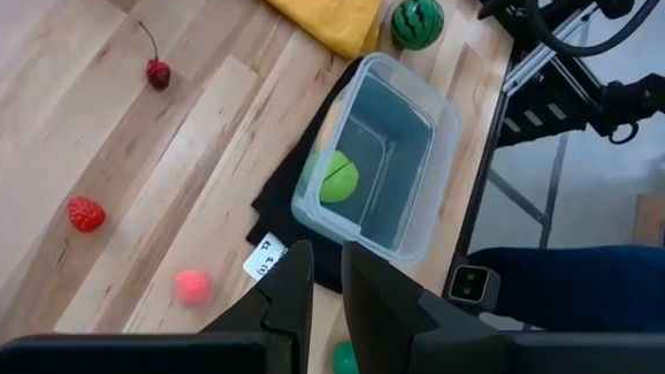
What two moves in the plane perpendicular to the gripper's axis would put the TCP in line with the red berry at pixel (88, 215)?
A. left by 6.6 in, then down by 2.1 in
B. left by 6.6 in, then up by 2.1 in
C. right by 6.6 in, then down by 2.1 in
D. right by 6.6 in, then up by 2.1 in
A
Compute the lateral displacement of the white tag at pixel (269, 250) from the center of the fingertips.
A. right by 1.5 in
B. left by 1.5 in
B
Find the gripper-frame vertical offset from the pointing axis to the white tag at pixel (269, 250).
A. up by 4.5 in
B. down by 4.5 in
B
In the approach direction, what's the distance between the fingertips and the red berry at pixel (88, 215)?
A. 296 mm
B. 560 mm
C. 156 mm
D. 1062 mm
C
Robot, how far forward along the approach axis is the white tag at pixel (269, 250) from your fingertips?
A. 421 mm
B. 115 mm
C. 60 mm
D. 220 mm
D
